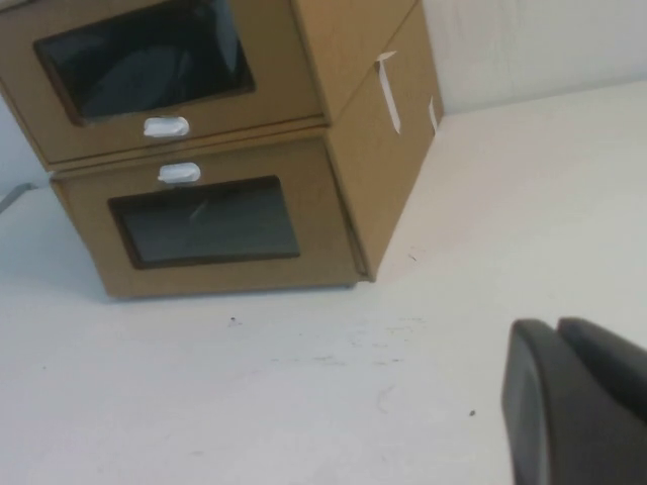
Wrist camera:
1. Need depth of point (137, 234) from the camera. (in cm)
57.3 centimeters.
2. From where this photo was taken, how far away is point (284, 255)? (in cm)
52.2 centimeters.
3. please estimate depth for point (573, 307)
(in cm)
41.5 centimeters.
